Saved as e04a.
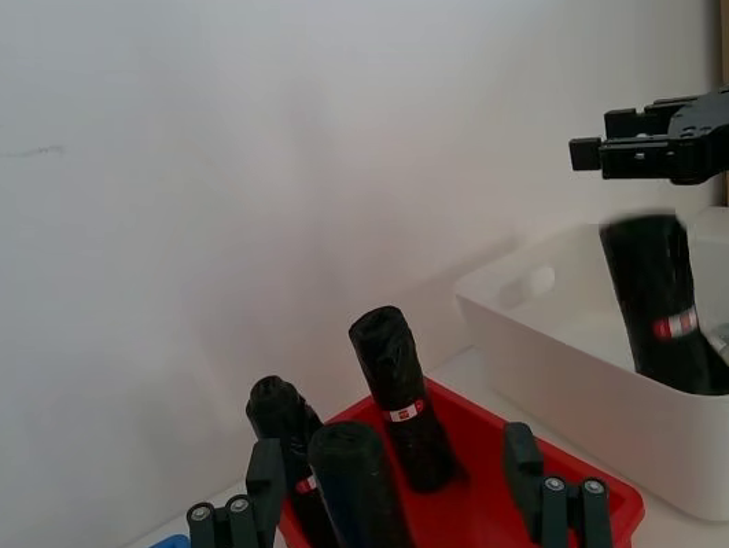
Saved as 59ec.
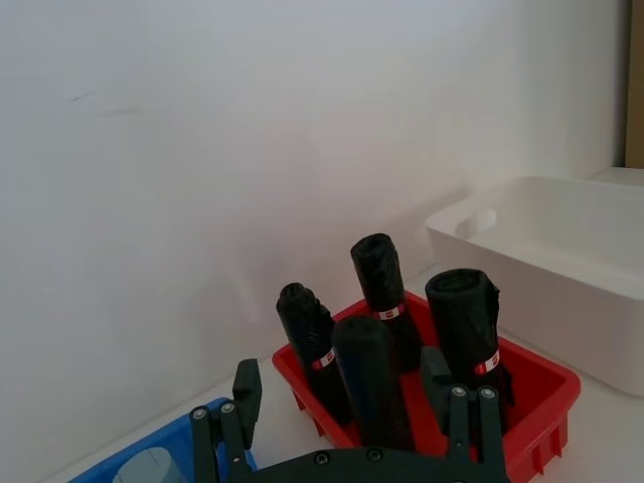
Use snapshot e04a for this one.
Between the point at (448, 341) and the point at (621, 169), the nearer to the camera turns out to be the point at (621, 169).
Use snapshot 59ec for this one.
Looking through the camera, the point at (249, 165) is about 482 mm away.
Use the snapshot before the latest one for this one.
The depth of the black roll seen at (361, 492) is 281 mm.
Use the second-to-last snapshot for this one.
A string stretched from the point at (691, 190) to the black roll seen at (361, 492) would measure 767 mm.
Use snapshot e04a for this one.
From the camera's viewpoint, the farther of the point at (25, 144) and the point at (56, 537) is the point at (56, 537).
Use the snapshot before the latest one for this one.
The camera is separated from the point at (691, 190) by 811 mm.
